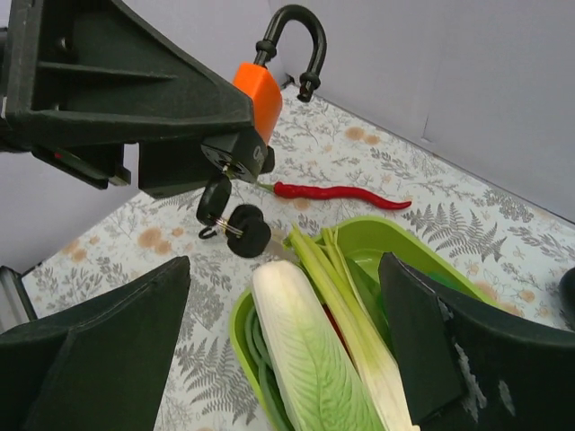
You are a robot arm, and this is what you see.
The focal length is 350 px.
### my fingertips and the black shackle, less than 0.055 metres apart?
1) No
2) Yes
1

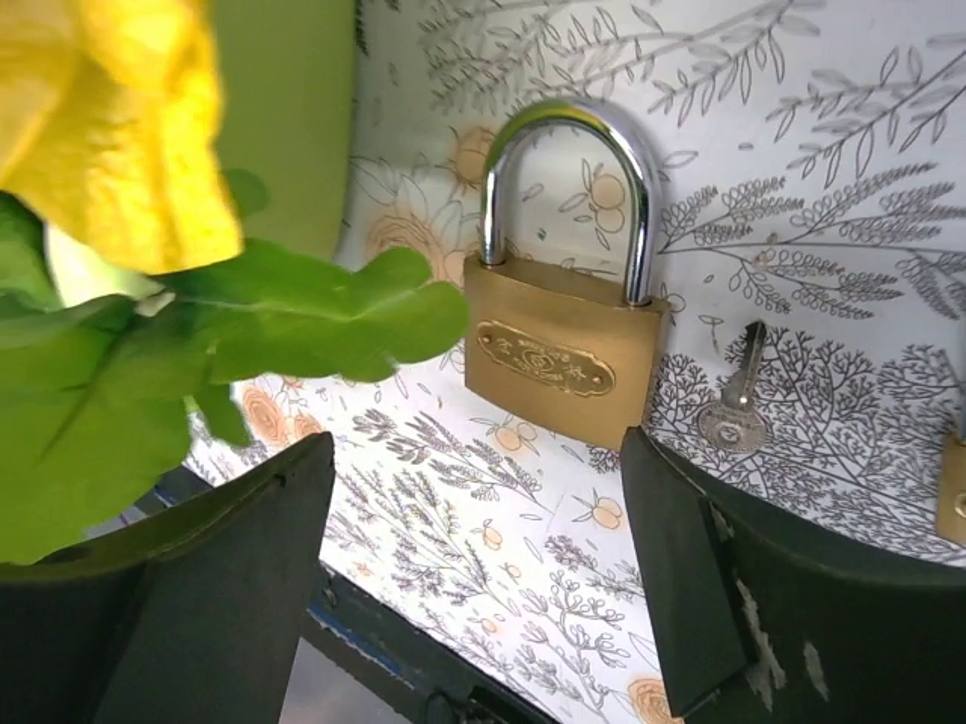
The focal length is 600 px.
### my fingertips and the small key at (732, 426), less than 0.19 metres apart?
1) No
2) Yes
2

